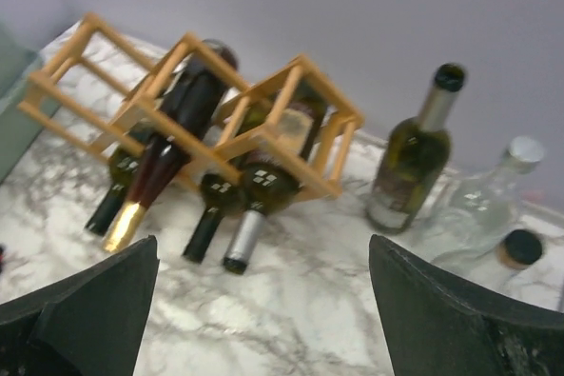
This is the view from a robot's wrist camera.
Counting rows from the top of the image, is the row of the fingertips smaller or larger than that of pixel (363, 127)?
larger
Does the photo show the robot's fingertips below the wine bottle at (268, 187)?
yes
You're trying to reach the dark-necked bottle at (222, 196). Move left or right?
left
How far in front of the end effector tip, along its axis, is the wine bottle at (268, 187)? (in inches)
8.2 in
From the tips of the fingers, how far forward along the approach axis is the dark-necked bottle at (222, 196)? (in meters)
0.251 m
